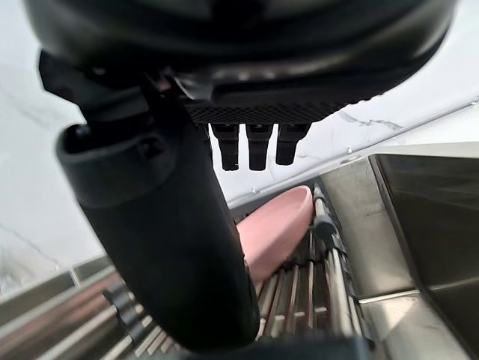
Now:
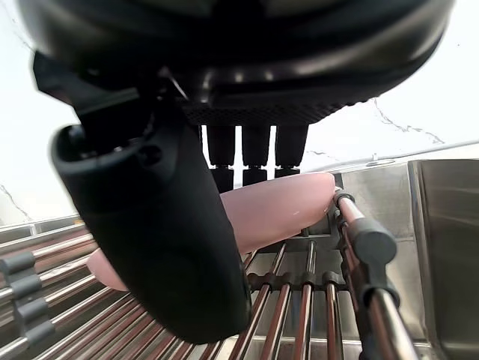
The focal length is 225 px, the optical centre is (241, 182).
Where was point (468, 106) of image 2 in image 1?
[414, 96]
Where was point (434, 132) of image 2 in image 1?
[392, 122]
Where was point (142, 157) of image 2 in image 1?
on the gripper
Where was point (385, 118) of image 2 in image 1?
[351, 120]
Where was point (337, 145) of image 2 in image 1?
[318, 150]
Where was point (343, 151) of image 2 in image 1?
[324, 153]
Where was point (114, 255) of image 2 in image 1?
on the gripper
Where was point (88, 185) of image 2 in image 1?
on the gripper
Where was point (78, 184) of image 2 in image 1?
on the gripper
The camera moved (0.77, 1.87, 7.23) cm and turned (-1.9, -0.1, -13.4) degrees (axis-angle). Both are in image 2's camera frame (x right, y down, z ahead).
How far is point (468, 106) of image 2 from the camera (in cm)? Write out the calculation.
Match in image 1: (414, 96)
Lens distortion: too large to triangulate
Depth ~ 31.5 cm
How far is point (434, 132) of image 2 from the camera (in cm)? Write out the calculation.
Match in image 1: (392, 122)
Lens distortion: small
Corrected for the turn = (392, 122) rotated by (1.9, 0.1, 13.4) degrees = (404, 151)
Shift in x = 404 - 434 = -30 px
Pixels from centre = 404 - 241 = 163 px
Depth = (focal length * move right - pixels from centre * move ahead) / shift = (225 * 0.77 - 163 * 7.23) / (-30) = (173.25 - 1178.49) / (-30) = -1005.24 / (-30) = 33.5 cm
